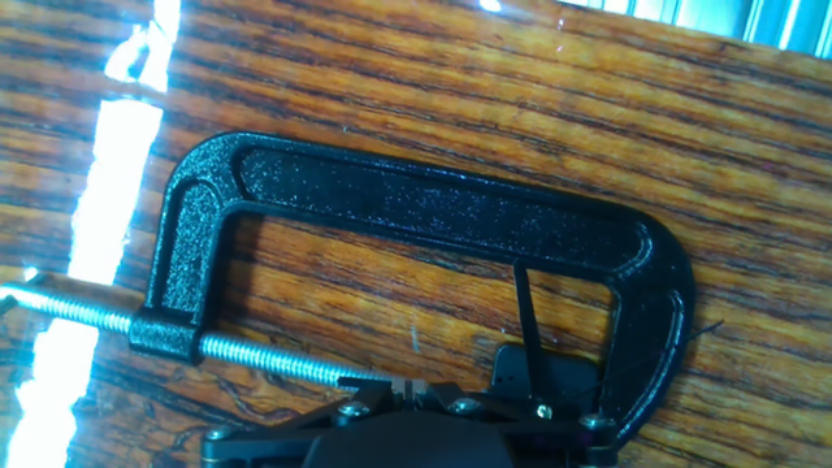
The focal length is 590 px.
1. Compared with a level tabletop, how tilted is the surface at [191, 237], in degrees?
3
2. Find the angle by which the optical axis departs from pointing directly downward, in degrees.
5
